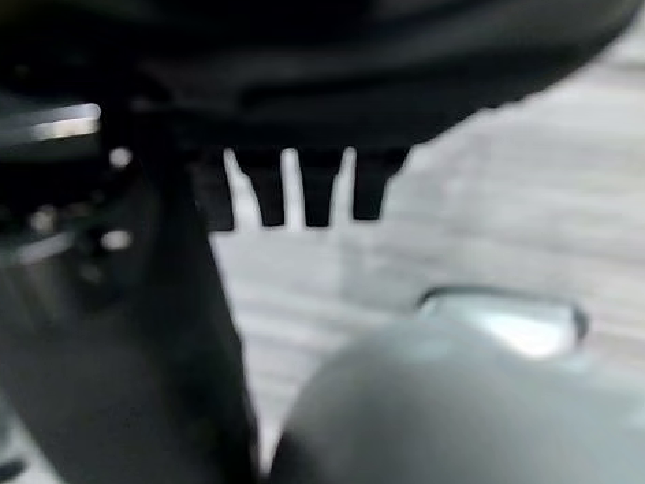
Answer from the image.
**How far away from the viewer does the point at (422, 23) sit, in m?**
0.05

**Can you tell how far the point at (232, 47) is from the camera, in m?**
0.05

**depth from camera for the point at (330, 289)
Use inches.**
26

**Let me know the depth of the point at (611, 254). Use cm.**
59

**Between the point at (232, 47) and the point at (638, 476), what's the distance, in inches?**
3

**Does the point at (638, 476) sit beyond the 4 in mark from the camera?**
Nope.

